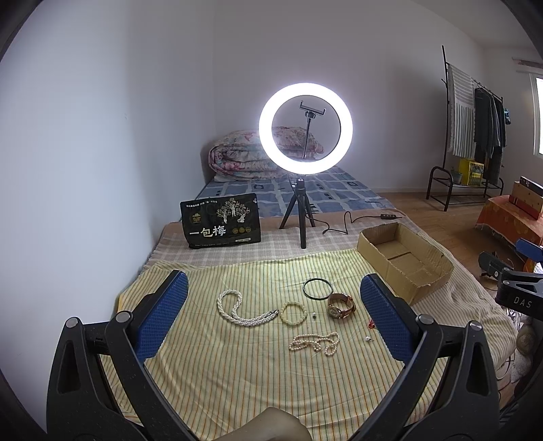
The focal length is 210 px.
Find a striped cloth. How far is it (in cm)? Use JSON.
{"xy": [238, 373], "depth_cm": 27.0}
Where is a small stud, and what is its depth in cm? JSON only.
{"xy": [367, 338], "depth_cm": 31.0}
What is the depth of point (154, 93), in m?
0.585
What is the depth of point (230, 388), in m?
0.243
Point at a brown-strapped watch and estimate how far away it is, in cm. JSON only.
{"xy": [341, 306], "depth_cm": 39.7}
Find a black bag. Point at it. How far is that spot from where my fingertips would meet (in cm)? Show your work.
Where the fingertips would meet: at (272, 268), depth ≈ 13.1 cm
Black bag: at (221, 221), depth ≈ 61.2 cm
Ahead = object depth - fingertip depth = 61.2 - 13.1 = 48.1 cm
Right of the fingertips ≈ -15.3 cm
Down from the fingertips ≈ -1.3 cm
Distance = √(ahead² + right² + down²) = √(48.1² + (-15.3)² + (-1.3)²) = 50.5 cm
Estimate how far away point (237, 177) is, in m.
1.321
